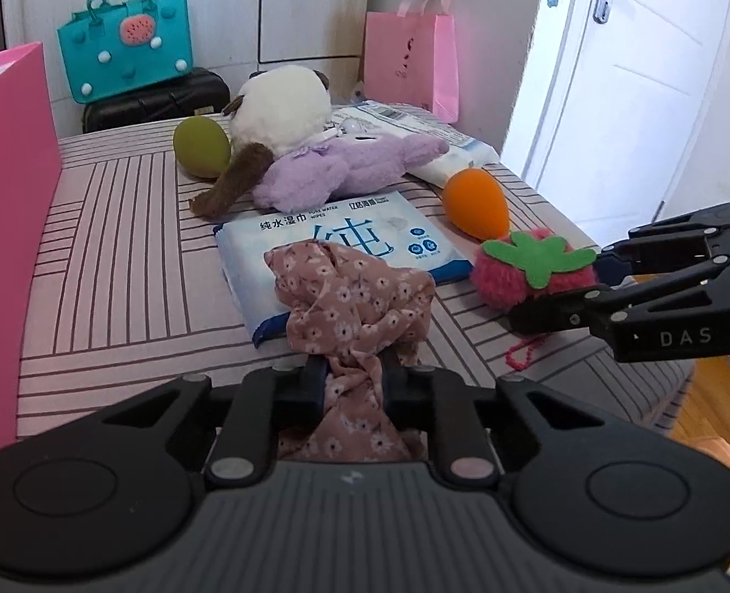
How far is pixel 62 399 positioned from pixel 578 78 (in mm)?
984

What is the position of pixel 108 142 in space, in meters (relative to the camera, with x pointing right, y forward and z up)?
(-0.232, 0.298, 0.134)

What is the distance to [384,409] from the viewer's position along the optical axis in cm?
11.1

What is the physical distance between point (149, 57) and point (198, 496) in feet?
3.110

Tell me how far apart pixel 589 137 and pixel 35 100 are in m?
1.075

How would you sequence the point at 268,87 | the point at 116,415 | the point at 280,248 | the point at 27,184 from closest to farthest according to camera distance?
the point at 116,415 < the point at 280,248 < the point at 27,184 < the point at 268,87

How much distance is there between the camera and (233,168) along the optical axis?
0.753ft

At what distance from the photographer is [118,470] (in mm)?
53

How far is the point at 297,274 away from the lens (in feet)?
0.492

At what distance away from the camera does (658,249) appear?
18.1cm

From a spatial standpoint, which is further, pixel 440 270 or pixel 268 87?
pixel 268 87

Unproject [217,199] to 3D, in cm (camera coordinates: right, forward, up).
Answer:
(-8.7, 22.6, 5.6)

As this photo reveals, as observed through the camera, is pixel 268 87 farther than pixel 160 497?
Yes

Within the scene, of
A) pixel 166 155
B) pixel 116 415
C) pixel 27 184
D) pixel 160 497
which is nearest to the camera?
pixel 160 497

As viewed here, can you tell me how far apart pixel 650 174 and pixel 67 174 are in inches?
59.28

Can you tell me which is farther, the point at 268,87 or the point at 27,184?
the point at 268,87

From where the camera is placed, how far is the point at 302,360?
17.7cm

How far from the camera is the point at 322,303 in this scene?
137 mm

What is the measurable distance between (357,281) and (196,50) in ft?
3.509

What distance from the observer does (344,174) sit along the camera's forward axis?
0.231 metres

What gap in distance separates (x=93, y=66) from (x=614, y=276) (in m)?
0.955

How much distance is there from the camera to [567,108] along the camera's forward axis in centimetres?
76.8

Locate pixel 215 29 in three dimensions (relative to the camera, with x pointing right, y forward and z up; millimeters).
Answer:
(-397, 864, 701)
